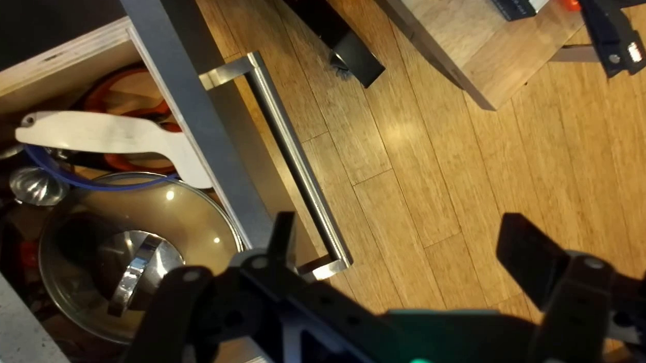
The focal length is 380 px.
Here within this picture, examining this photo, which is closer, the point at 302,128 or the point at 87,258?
the point at 87,258

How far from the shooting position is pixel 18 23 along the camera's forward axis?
37.1cm

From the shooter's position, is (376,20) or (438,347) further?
(376,20)

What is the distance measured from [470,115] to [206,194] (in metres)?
1.077

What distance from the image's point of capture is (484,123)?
4.050 feet

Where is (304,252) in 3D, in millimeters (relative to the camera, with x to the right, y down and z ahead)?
(-16, 63, 333)

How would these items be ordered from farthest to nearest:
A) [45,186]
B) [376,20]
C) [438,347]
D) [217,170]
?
[376,20]
[45,186]
[217,170]
[438,347]

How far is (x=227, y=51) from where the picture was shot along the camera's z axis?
1068 mm

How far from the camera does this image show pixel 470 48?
363mm

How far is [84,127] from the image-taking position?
0.965 feet

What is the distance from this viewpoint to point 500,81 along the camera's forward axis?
375mm

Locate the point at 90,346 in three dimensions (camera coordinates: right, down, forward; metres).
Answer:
(-0.217, 0.155, 0.354)

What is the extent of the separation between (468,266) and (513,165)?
391 millimetres

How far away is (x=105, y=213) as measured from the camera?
333mm

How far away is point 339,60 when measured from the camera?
41.38 inches

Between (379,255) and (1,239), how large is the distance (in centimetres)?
112.1

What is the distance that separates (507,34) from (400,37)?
32.31 inches

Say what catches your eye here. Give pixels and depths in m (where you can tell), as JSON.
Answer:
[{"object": "wooden platform", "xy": [486, 64], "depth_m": 0.369}, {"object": "steel bar handle", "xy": [301, 166], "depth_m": 0.273}, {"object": "glass lid", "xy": [198, 223]}]
